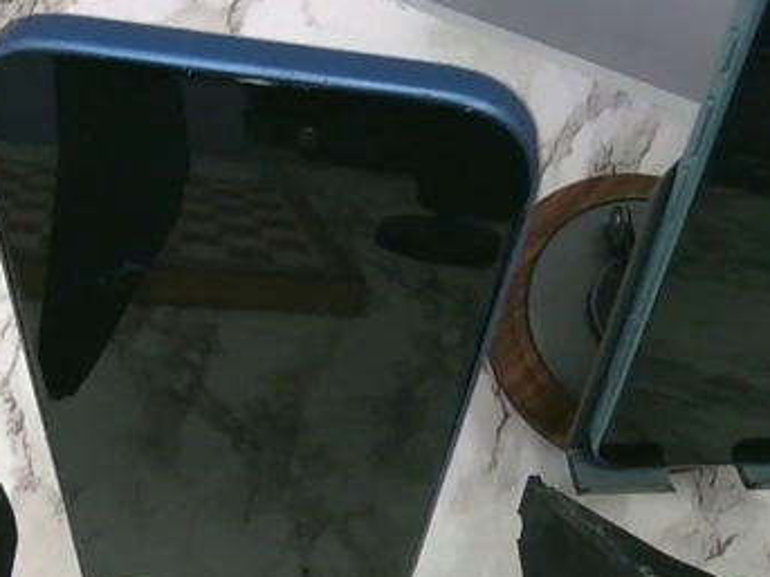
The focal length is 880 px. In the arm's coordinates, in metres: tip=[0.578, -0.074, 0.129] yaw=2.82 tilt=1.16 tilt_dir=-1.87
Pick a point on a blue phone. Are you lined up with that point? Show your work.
Blue phone: at (261, 236)
Spot straight below the gripper: (276, 533)
Offset right in the picture ~ 0.004 m
Offset up in the picture ~ 0.029 m
Picture right, in the arm's axes = (cos(yaw), sin(yaw)) = (cos(2.82), sin(2.82)) = (-0.949, 0.316)
Picture up, in the arm's axes = (-sin(yaw), cos(yaw)) = (-0.316, -0.949)
Move = offset right * picture right + offset up * picture up = 0.004 * (-0.949, 0.316) + 0.029 * (-0.316, -0.949) = (-0.013, -0.026) m
Target = tip + move = (0.578, -0.074) + (-0.013, -0.026) = (0.565, -0.100) m
Distance to move = sqrt((-0.013)**2 + (-0.026)**2) = 0.029 m
Lined up (within 0.02 m)? 0.029 >= 0.02, so no
